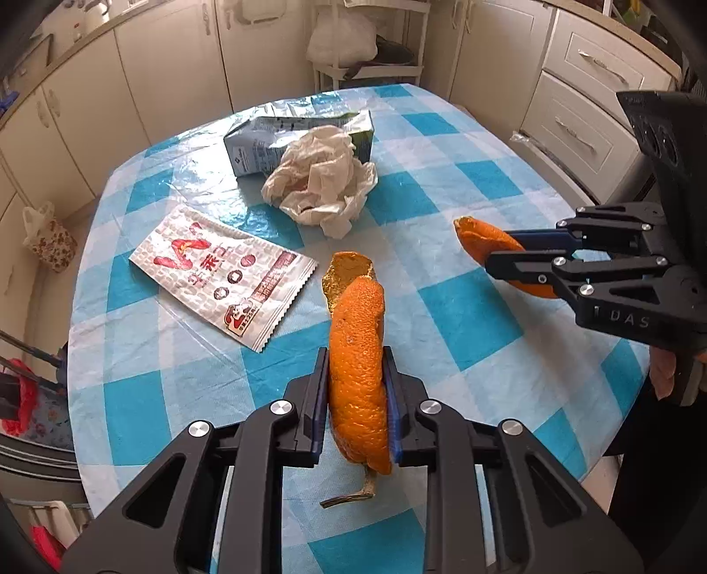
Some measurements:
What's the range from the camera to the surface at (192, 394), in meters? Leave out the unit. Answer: 0.124
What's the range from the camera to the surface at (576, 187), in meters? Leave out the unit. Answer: 0.481
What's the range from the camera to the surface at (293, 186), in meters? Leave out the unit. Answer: 0.181
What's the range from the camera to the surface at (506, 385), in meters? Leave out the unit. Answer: 0.133
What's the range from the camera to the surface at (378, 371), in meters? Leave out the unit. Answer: 0.100
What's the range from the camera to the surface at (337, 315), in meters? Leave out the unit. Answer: 0.119
